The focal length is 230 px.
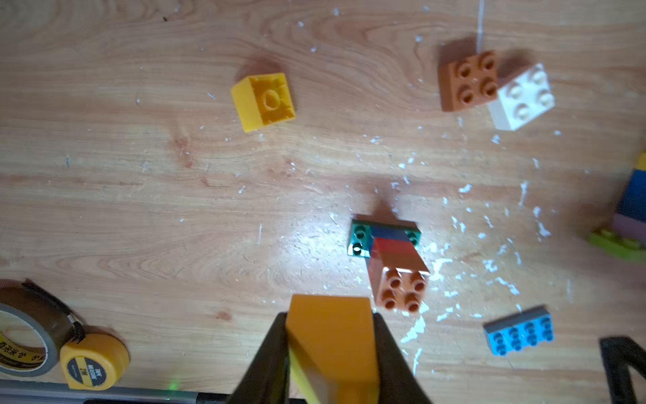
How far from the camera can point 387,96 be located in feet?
0.601

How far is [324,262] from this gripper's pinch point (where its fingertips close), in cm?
13.3

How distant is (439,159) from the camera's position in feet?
0.646

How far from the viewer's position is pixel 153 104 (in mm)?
186

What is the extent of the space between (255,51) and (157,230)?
0.593 ft

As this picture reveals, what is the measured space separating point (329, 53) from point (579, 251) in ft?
0.964

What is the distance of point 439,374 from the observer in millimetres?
270

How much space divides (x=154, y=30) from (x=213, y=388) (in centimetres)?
35.9

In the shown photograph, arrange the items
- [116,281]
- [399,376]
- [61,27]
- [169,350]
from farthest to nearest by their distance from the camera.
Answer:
[169,350]
[116,281]
[61,27]
[399,376]

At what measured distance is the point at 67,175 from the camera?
204 mm

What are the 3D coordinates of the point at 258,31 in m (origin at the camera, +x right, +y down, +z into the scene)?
(-0.051, -0.116, 0.171)

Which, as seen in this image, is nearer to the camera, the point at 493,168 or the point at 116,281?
the point at 493,168

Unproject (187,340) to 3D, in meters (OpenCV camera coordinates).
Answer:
(-0.160, 0.155, 0.258)

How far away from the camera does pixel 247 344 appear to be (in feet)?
0.853

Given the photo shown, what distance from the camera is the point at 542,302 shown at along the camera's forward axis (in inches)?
9.42

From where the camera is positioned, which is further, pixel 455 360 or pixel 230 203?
pixel 455 360

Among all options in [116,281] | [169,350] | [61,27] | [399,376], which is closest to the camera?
[399,376]

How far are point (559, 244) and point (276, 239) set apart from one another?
0.275 metres

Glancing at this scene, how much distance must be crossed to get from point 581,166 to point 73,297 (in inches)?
20.25

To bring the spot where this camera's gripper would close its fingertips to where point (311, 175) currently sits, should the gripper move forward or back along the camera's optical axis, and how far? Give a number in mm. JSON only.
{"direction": "forward", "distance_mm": 107}

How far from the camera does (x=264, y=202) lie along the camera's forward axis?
0.210 metres

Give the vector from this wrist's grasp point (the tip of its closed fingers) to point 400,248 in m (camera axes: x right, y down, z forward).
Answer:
(0.058, -0.012, 0.081)

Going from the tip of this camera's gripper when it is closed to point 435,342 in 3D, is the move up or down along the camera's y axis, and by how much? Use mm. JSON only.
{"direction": "down", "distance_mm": 106}

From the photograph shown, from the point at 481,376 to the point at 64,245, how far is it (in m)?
0.477

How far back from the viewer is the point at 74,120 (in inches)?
7.49

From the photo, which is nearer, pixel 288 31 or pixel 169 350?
pixel 288 31

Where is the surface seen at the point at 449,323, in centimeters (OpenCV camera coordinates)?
(13.5, 13.2, 24.8)
